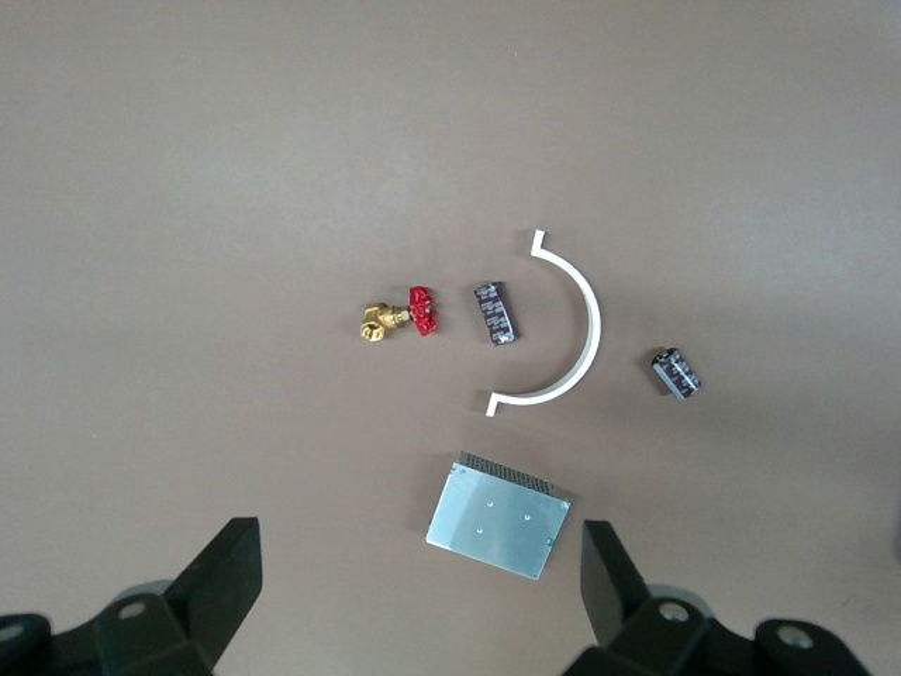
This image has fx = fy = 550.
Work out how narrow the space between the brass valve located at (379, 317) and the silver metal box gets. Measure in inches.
5.9

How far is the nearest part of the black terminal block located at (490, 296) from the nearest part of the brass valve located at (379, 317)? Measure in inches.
2.7

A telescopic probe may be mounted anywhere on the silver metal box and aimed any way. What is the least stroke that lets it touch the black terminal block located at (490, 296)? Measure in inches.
4.9

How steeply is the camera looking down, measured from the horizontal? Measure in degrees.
80

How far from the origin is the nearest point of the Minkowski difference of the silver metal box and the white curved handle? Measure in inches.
2.2

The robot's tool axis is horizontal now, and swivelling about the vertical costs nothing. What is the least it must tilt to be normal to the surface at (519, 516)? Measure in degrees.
89

